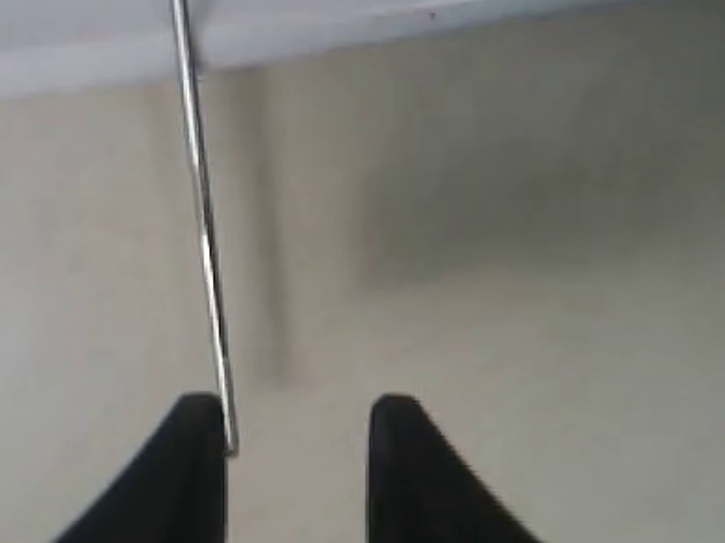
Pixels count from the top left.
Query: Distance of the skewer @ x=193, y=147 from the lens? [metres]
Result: 0.149 meters
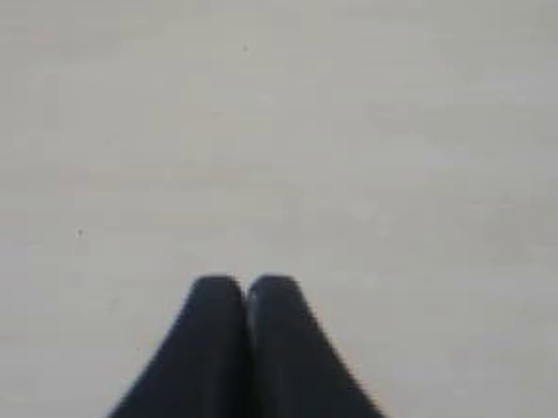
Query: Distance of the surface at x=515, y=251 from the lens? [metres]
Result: 0.383 meters
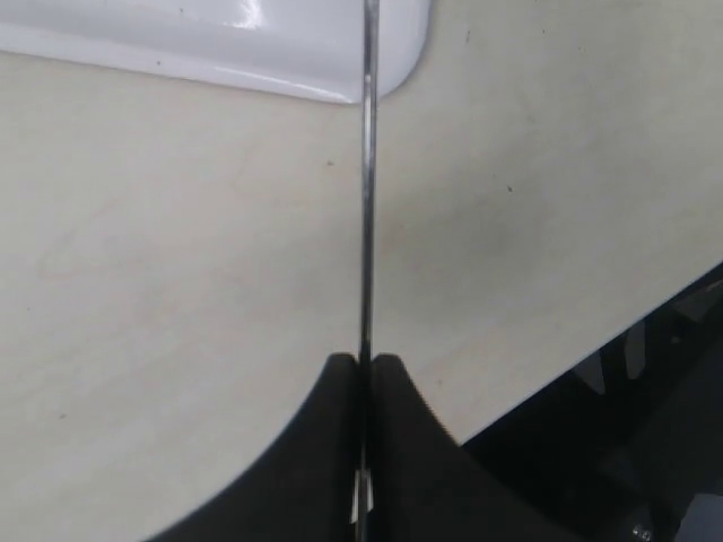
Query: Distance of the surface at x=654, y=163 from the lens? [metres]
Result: 0.286 meters
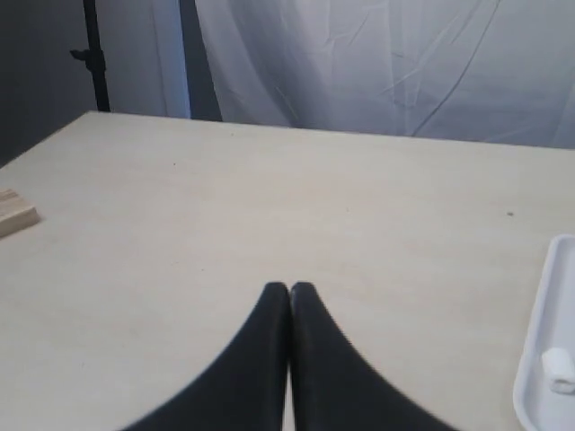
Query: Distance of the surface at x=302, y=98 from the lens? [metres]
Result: 0.853 meters
